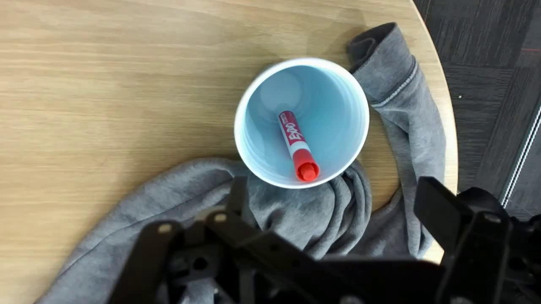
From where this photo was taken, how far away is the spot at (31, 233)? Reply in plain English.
Depth: 35.1 centimetres.
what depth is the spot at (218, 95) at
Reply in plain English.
It's 32.2 centimetres away.
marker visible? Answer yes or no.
Yes
